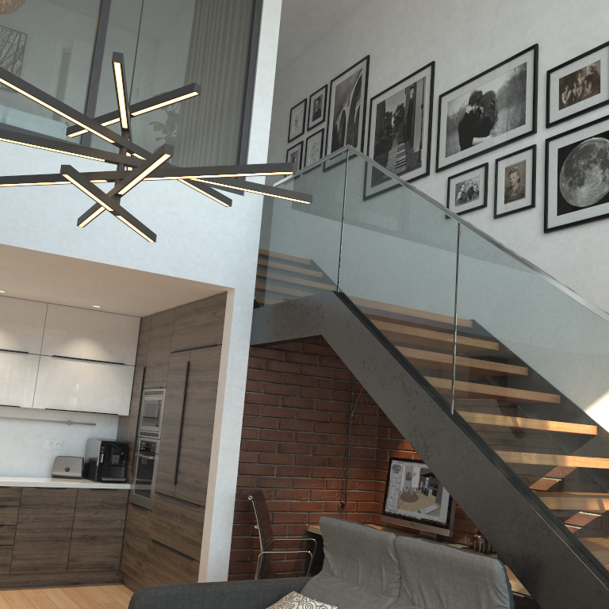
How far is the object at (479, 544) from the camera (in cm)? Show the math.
Edge pixels: (471, 533), (495, 556)
Real span ≈ 20.3 cm
Span in pixels = sqrt((495 - 471)^2 + (556 - 533)^2) = 33 px
Focal length ≈ 700 px
Depth = focal length * real span / span in pixels = 700 * 20.3 / 33 = 430.6 cm
